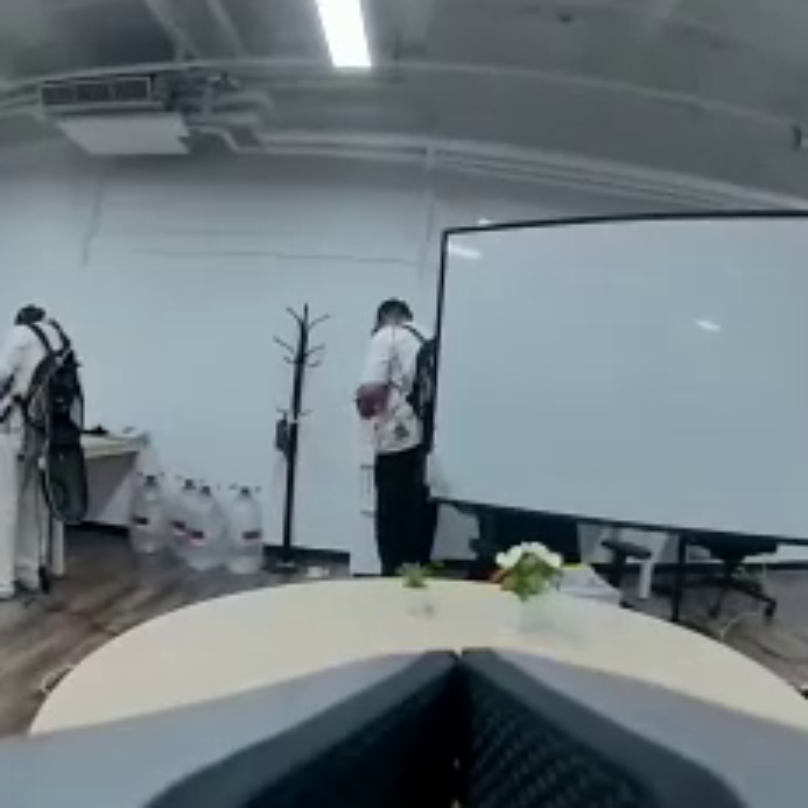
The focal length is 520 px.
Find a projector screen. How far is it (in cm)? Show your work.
Location: (638, 372)
Edges: (638, 215), (638, 529)
Size in pixels = 529 − 215 = 314 px
Physical size ≈ 89.7 cm
Distance from the camera = focal length × physical size / size in pixels = 520 × 89.7 / 314 = 148.5 cm
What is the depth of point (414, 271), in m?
3.65
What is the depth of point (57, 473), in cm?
237.2
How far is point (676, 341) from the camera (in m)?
1.38
